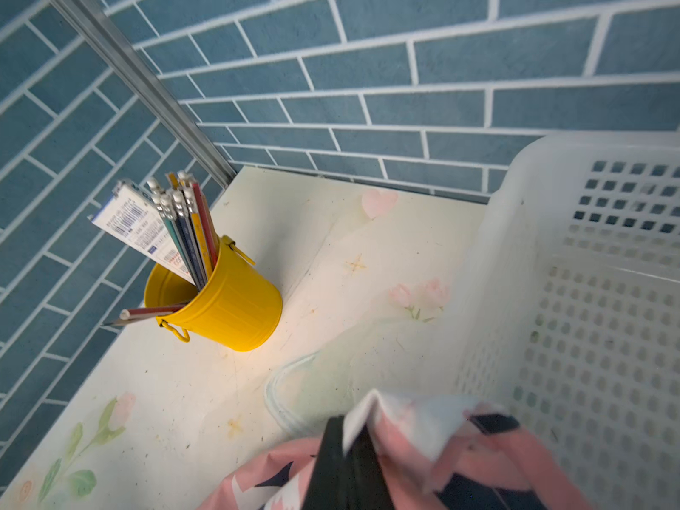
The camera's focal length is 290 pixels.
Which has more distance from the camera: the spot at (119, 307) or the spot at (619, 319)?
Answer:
The spot at (119, 307)
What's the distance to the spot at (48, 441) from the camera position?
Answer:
Approximately 40.4 centimetres
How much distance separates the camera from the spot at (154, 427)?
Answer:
Approximately 35.0 centimetres
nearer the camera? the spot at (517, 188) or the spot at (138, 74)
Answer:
The spot at (517, 188)
